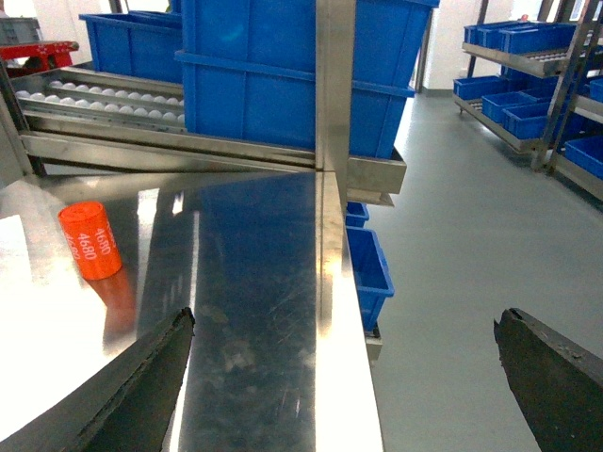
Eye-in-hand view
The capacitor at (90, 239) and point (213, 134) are forty-six centimetres apart.
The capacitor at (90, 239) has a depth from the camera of forty-two centimetres.
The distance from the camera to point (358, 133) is eighty centimetres.
